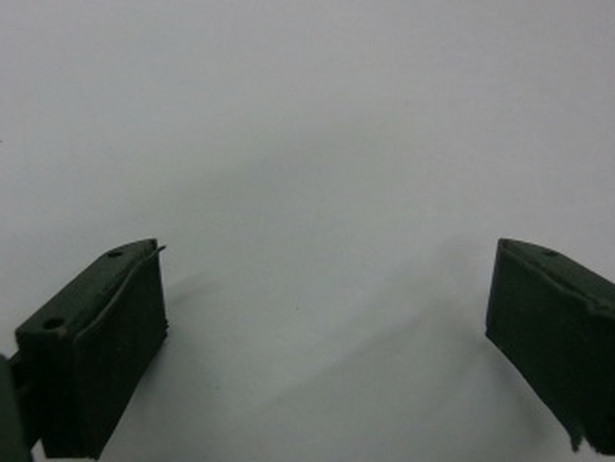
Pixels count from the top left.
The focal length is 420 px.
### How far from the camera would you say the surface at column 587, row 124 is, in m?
0.153 meters

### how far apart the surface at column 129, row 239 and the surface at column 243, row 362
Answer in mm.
45 millimeters

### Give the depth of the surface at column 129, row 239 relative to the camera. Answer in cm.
11.0 centimeters

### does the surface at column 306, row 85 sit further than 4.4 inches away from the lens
Yes

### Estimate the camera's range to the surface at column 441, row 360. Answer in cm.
10.3 centimeters

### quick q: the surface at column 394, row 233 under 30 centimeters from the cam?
Yes

